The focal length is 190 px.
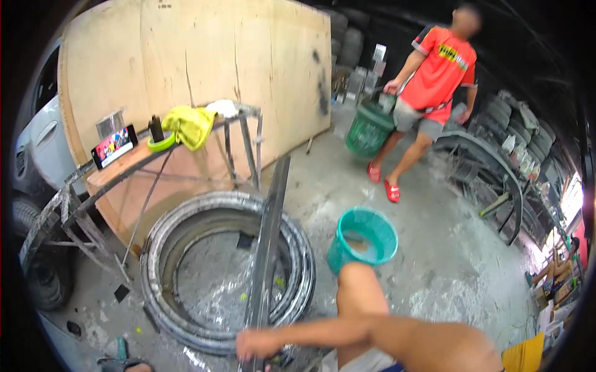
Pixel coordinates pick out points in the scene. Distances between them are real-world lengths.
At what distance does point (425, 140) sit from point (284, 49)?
1.07 meters

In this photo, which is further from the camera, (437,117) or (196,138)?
(437,117)

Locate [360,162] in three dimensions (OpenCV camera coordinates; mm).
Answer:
(498, -298, 1656)

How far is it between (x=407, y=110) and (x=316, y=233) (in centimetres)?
92.9

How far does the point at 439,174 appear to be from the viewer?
180.7 cm

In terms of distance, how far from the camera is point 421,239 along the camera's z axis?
43.72 inches

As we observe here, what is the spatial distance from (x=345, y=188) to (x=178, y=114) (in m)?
1.13

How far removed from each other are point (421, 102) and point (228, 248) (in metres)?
1.36

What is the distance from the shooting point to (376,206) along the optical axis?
124.1cm

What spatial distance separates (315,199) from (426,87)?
1.01 meters

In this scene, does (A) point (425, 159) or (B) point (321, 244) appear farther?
(A) point (425, 159)

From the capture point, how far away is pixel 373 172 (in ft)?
4.74

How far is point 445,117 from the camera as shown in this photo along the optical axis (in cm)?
91.9

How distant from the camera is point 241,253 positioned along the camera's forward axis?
2.747ft

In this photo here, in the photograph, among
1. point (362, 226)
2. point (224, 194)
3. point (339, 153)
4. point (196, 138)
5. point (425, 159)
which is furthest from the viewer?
point (425, 159)

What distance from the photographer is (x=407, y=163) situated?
1.16m

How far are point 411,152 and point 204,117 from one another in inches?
45.48

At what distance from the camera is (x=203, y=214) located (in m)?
0.86

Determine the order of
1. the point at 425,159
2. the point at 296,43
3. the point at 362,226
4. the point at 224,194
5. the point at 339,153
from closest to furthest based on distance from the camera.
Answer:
the point at 224,194 → the point at 362,226 → the point at 296,43 → the point at 339,153 → the point at 425,159

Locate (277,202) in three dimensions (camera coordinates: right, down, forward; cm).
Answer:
(-11.3, 3.0, 76.0)

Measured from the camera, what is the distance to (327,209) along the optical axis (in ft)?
3.75

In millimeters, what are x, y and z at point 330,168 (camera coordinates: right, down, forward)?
(203, -215, 1503)

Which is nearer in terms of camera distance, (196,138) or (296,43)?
(196,138)
